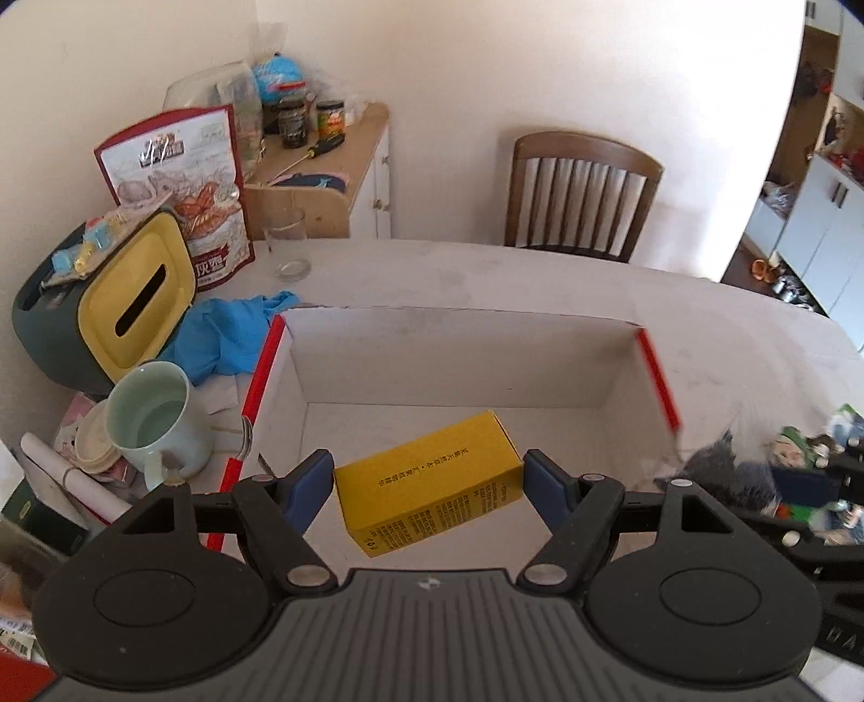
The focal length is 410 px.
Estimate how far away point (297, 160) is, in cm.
68.3
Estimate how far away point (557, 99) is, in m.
0.888
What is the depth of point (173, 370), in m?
0.284
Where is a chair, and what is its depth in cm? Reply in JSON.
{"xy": [581, 195], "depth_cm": 103.8}
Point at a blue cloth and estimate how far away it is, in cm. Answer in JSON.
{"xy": [227, 335], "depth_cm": 36.0}
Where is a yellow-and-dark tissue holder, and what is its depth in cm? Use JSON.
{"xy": [108, 303], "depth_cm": 27.8}
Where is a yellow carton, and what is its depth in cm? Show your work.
Position in the image: (432, 486)
Edge pixels: (343, 518), (516, 451)
Span in the image = sqrt((516 - 343)^2 + (518 - 451)^2) = 186 px
Physical span ≈ 6.1 cm
Depth = focal length * physical span / span in the image = 410 * 6.1 / 186 = 13.4 cm
